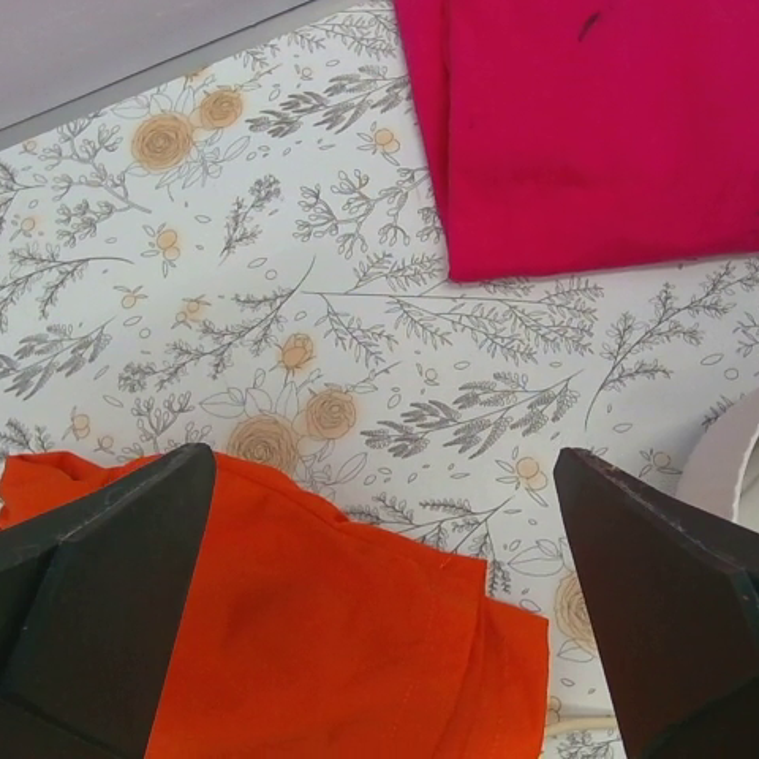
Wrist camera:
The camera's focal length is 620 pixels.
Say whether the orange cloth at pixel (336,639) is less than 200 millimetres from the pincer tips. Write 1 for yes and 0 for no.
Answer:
1
